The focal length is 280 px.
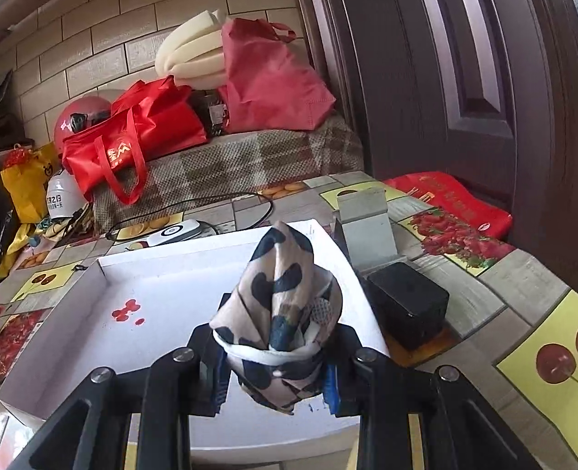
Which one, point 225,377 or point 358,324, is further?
point 358,324

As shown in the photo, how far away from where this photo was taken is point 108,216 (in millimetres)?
652

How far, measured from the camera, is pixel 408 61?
0.614 meters

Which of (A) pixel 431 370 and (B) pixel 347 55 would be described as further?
(B) pixel 347 55

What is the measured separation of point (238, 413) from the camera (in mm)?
159

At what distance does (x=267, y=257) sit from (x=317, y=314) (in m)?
0.024

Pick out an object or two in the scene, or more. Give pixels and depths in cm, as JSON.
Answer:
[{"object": "cow-spotted soft toy", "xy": [281, 312], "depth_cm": 7.8}]

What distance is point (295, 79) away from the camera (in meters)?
0.589

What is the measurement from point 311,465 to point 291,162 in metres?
0.616

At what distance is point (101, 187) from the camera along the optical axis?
0.616m

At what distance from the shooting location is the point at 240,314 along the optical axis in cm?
8.0

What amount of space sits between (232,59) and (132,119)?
28.1 centimetres

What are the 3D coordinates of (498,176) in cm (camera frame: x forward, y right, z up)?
(47.3, 45.2, 12.2)

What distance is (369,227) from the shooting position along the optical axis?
296 mm

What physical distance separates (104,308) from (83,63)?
1.018 meters

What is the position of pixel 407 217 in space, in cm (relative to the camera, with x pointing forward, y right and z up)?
(36.8, 16.5, 2.3)

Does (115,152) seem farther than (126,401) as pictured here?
Yes

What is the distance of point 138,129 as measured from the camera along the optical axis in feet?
1.851
